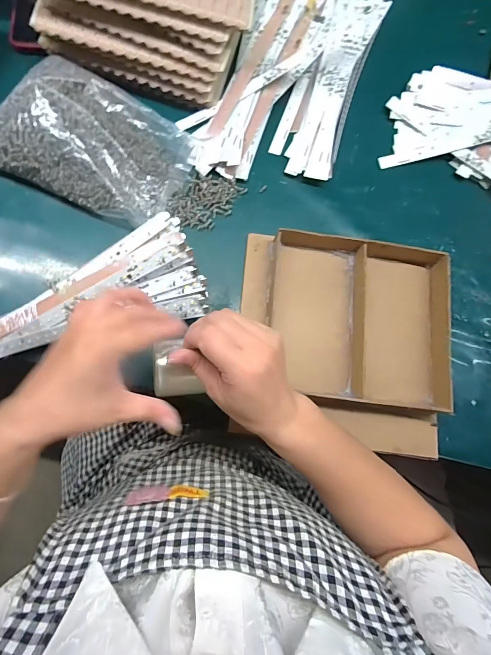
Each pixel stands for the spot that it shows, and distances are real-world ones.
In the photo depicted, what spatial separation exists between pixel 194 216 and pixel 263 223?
95mm

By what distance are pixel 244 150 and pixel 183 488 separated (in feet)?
1.39

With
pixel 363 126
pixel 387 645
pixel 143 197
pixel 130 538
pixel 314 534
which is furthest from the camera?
pixel 363 126

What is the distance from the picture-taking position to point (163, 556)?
0.710 feet

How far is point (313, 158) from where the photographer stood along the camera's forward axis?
0.48 metres

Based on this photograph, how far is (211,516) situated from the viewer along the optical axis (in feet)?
0.85

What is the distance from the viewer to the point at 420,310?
1.570 ft

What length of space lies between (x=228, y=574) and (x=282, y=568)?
1.45 inches

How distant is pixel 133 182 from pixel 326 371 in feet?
1.14

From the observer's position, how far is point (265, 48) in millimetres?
472

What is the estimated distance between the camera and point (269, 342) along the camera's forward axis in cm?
28.6

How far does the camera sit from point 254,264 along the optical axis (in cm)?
45.4

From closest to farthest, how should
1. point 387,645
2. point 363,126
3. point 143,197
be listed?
1. point 387,645
2. point 143,197
3. point 363,126

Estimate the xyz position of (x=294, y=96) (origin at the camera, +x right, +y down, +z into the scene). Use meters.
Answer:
(0.069, -0.344, 0.502)

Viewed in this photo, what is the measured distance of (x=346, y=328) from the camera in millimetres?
452

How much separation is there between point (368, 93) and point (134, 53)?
0.34 metres

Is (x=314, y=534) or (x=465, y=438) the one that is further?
(x=465, y=438)

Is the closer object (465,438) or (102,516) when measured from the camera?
(102,516)

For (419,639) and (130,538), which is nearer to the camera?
(419,639)

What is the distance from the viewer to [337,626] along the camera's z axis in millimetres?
213

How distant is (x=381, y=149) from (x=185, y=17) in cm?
31.9

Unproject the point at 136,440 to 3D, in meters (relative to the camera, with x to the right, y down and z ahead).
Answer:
(-0.158, 0.158, 0.469)

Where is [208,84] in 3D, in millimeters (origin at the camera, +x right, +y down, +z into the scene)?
(-53, -332, 447)
